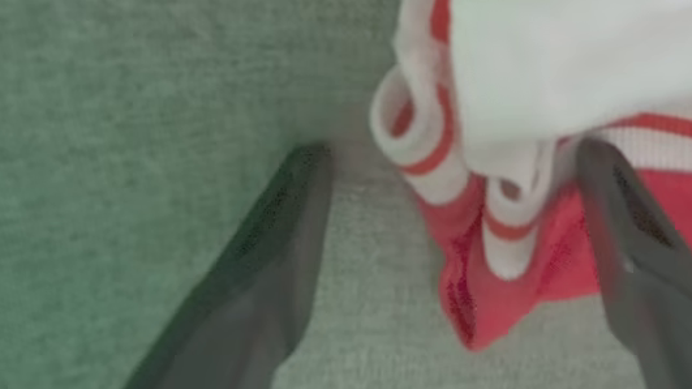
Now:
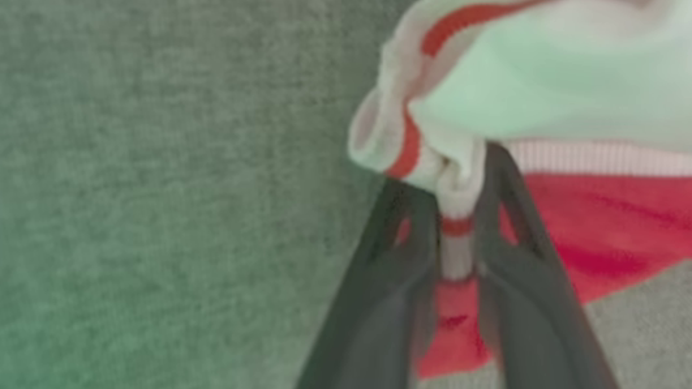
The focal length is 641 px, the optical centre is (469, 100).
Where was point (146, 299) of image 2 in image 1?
[183, 46]
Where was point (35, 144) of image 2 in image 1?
out of view
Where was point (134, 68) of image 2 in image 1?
out of view
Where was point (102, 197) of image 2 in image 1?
out of view
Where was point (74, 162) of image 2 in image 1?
out of view
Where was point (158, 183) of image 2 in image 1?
out of view
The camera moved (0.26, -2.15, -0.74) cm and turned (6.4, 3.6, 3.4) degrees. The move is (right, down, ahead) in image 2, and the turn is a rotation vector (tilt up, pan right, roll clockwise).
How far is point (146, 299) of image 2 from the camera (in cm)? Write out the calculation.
Match in image 1: (183, 46)
Lens distortion: small
Corrected for the turn = (183, 46) rotated by (-6.4, -3.6, -3.4) degrees = (133, 136)
Parallax in y = 136 − 299 = -163 px
Pixels from centre = 136 − 100 = 36 px
Depth = (focal length × move down − pixels from centre × move ahead) / parallax = (641 × (-2.15) − 36 × (-0.74)) / (-163) = (-1378.15 − (-26.64)) / (-163) = -1351.51 / (-163) = 8.3 cm
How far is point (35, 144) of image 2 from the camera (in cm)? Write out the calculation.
Match in image 1: out of view, so can't triangulate
Estimated depth ≈ 7.1 cm
